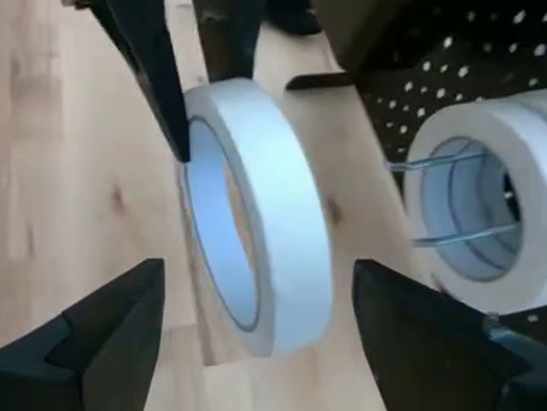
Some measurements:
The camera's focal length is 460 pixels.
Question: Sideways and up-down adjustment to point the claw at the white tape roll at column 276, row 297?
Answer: right: 0.7 centimeters; down: 1.6 centimeters

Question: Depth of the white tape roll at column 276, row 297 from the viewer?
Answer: about 12.8 centimeters

